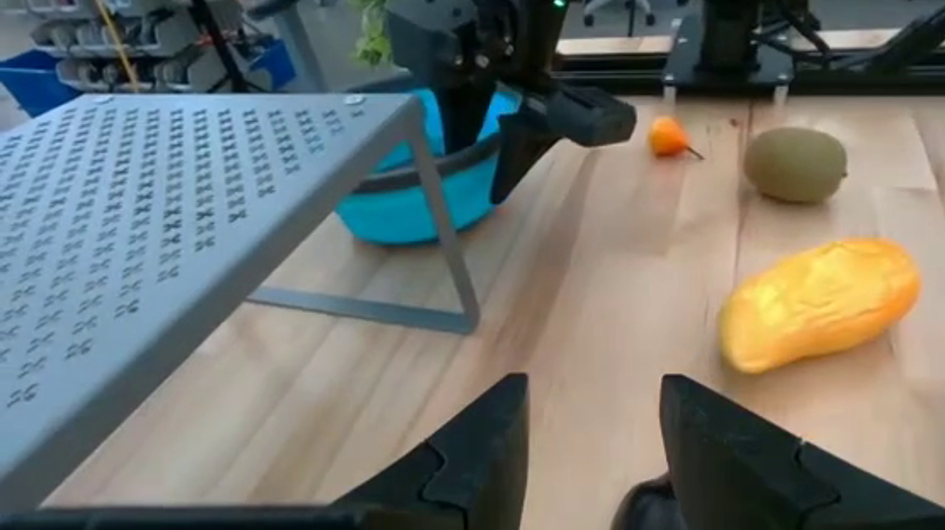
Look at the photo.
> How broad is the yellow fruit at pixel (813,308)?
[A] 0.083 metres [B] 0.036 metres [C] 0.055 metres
C
